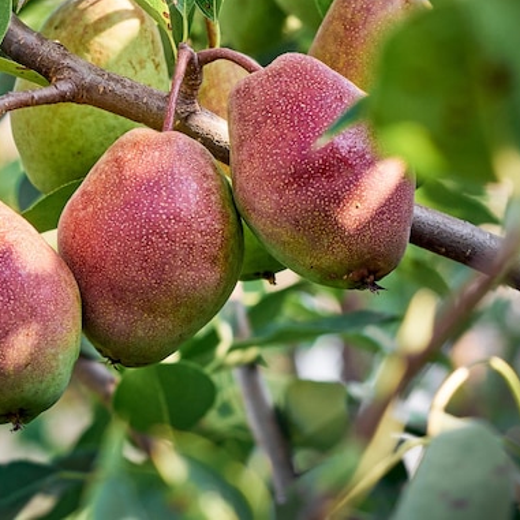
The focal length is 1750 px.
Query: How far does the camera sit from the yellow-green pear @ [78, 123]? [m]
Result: 0.753 m
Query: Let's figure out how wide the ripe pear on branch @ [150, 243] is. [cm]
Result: 6.4 cm
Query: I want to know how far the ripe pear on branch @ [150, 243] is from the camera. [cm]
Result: 59.9 cm
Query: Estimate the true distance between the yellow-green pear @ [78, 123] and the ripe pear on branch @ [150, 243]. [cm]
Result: 16.3 cm
